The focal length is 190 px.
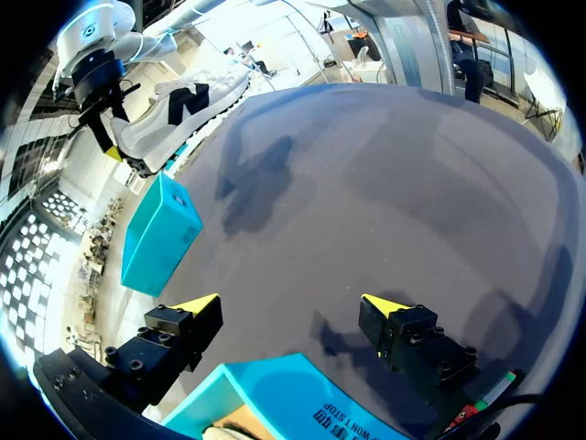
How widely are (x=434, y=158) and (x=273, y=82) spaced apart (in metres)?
3.655

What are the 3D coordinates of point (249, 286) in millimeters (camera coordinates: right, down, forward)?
(-75, 110, 328)

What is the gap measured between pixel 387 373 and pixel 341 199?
0.273 meters

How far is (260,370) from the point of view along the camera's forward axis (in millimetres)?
146

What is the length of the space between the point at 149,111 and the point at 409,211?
41.6 cm

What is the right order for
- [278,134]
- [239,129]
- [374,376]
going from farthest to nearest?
[239,129] → [278,134] → [374,376]

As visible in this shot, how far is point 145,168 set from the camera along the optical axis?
0.742 ft

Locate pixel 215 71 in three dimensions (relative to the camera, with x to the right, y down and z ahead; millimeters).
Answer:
(-137, -276, 250)

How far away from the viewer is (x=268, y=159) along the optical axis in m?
0.485

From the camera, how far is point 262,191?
0.433 meters

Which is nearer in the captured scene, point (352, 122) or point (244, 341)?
point (244, 341)

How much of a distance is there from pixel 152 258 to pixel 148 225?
0.101 metres

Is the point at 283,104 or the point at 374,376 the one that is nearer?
the point at 374,376

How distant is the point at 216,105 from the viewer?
0.265 m

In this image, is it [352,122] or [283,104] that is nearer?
[352,122]

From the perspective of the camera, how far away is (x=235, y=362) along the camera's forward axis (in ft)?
0.865

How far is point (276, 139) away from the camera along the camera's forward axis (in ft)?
1.697

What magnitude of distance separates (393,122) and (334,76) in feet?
9.078

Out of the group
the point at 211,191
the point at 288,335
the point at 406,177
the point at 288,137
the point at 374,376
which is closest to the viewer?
the point at 374,376

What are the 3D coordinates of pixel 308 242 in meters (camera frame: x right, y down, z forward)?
(0.027, 0.029, 0.311)

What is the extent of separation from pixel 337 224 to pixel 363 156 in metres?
0.148

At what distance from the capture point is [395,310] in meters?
0.076

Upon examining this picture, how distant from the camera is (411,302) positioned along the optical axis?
0.191 meters
